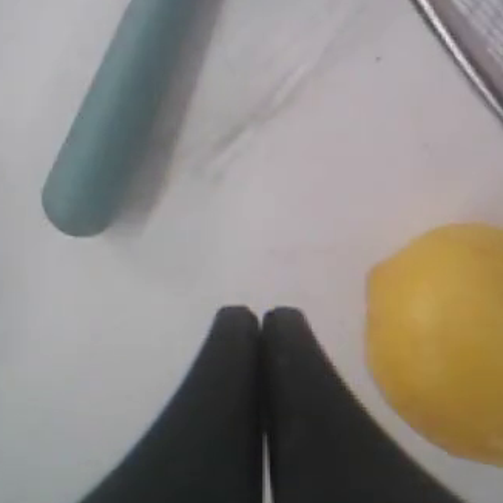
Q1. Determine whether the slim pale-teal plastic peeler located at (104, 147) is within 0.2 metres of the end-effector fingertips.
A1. Yes

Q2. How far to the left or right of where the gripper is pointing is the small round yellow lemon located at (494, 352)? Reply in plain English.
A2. 0.053 metres to the right to line up with the small round yellow lemon located at (494, 352).

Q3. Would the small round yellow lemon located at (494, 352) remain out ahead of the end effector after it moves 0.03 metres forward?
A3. Yes

